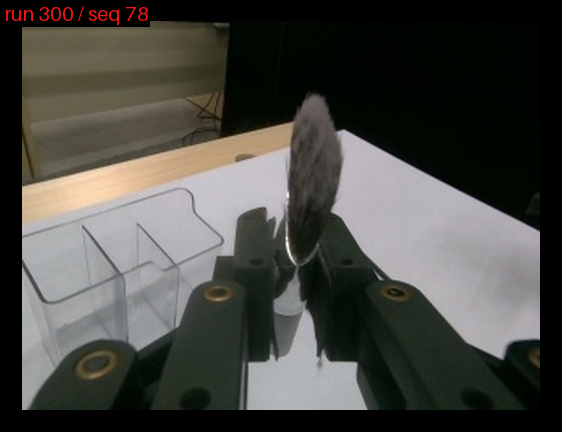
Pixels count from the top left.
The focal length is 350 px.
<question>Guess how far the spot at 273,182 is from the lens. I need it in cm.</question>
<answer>51.5 cm</answer>
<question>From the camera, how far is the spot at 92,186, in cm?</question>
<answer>44.3 cm</answer>
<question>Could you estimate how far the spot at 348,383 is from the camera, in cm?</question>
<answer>29.5 cm</answer>
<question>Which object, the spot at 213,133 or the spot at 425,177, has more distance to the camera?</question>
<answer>the spot at 213,133</answer>
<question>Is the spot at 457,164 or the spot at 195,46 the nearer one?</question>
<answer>the spot at 457,164</answer>
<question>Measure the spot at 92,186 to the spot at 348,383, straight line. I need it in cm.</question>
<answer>38.1 cm</answer>
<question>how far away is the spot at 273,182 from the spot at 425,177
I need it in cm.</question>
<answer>29.8 cm</answer>
